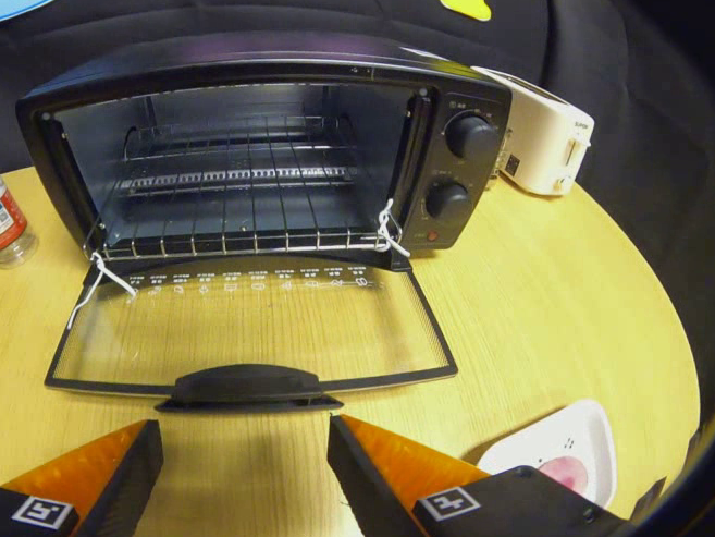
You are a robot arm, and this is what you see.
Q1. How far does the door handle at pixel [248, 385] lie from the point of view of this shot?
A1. 18.4 cm

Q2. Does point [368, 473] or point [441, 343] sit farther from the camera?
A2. point [441, 343]

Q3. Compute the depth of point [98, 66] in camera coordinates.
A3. 16.2 cm

